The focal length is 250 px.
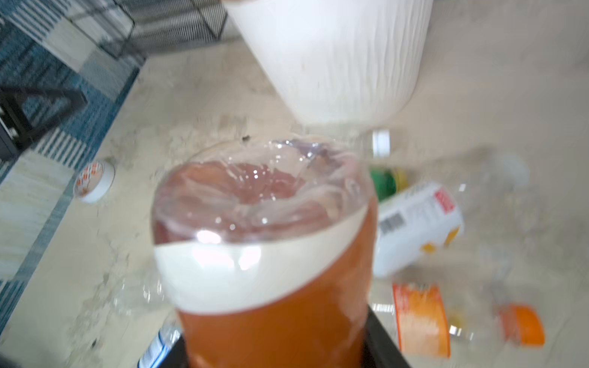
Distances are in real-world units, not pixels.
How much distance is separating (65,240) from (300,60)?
0.603 meters

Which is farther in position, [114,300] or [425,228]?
[114,300]

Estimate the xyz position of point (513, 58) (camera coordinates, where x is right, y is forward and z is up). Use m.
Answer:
(0.307, 0.358, 0.166)

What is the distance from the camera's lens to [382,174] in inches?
12.57

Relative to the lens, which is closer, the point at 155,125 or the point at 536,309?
the point at 536,309

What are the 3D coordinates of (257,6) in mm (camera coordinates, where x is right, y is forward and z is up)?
(-34, 219, 152)

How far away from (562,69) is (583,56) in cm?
2.9

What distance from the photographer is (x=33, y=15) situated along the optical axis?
52.0cm

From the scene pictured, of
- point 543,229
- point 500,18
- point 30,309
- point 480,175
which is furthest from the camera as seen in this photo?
point 30,309

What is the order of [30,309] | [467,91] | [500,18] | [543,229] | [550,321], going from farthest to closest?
[30,309] > [500,18] > [467,91] > [543,229] > [550,321]

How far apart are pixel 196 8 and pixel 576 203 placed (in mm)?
730

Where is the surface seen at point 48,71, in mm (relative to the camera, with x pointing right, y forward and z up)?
(-582, 556, 249)

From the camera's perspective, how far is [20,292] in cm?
56.1

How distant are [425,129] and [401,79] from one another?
0.079 m

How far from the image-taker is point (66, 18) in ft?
1.891

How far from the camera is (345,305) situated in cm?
6.3

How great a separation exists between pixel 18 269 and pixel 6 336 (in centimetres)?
13.8

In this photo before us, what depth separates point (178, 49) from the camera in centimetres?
67.2

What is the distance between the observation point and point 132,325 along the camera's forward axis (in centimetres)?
39.6

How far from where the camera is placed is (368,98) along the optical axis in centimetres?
32.6

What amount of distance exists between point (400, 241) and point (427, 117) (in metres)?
0.198

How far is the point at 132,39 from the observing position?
2.218 feet

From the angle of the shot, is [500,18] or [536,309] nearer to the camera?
[536,309]
